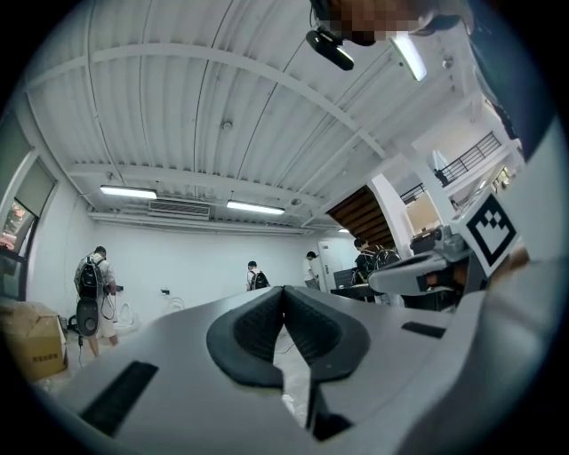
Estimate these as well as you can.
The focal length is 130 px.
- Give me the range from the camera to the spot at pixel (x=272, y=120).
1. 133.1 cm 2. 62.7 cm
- 1
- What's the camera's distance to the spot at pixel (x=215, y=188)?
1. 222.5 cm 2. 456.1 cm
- 1
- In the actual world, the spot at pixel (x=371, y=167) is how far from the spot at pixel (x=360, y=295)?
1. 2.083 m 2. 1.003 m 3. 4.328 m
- 1
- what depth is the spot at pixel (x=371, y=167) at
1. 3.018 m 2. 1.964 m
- 2
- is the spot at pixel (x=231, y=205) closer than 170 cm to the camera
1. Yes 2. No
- 2
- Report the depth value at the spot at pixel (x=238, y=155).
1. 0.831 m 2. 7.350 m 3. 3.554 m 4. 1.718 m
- 4
